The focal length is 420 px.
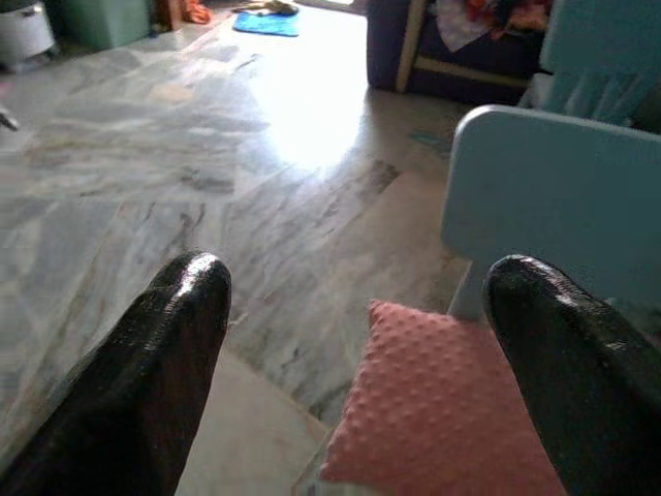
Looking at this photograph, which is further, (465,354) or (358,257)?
(358,257)

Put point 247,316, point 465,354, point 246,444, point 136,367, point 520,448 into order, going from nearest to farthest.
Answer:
1. point 136,367
2. point 520,448
3. point 465,354
4. point 246,444
5. point 247,316

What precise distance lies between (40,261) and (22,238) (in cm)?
11.2

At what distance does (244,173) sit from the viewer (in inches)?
54.11

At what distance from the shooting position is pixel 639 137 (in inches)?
16.73

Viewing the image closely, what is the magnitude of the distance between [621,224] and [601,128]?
0.114 m

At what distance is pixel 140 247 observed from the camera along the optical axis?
1110 millimetres

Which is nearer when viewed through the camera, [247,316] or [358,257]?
[247,316]

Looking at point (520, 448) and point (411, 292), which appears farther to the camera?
point (411, 292)

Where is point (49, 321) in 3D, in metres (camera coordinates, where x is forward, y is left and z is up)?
(0.935, 0.639, -0.169)

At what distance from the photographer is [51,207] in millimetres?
1182

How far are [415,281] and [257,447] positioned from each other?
560 mm

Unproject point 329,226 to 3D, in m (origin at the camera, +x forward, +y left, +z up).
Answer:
(1.232, 0.013, 0.057)

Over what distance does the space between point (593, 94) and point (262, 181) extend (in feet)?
3.197

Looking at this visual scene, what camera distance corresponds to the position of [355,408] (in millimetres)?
513

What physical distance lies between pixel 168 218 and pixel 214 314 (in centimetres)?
120.3

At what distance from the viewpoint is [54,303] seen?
0.969 m

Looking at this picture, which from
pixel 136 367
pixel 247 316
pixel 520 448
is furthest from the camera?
pixel 247 316

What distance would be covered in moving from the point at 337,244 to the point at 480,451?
30.51 inches

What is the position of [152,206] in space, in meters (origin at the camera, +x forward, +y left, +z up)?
(1.223, 0.531, 0.117)

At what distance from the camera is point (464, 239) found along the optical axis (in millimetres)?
523

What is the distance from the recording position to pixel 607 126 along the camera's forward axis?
17.20 inches

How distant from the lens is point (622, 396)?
0.063 m
